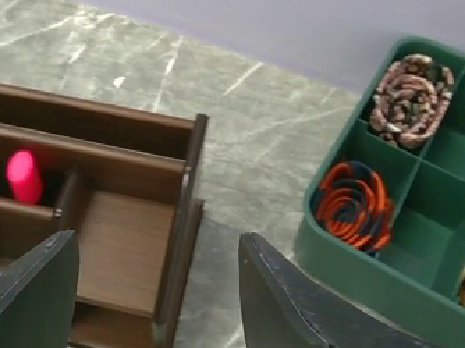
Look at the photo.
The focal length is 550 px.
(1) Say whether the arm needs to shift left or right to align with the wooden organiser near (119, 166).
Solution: left
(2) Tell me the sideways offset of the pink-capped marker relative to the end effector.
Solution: left: 95 mm
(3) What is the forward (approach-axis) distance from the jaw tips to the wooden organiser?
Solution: 155 mm
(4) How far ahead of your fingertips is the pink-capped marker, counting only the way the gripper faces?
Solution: 148 mm
